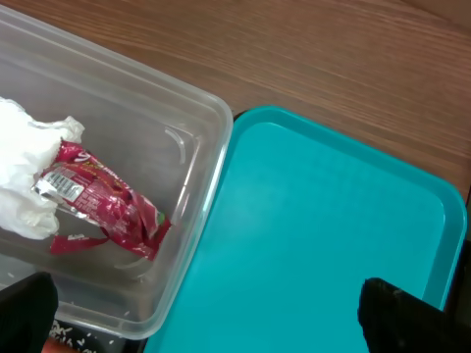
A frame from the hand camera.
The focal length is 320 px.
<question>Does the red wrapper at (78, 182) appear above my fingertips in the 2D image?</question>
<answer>yes</answer>
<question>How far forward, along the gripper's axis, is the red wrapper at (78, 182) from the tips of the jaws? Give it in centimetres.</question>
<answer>roughly 15.2 cm</answer>
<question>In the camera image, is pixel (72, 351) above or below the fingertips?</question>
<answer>below</answer>
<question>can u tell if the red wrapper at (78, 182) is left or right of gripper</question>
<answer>left</answer>
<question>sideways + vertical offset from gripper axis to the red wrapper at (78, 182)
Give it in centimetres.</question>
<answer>10.3 cm to the left, 4.2 cm down</answer>
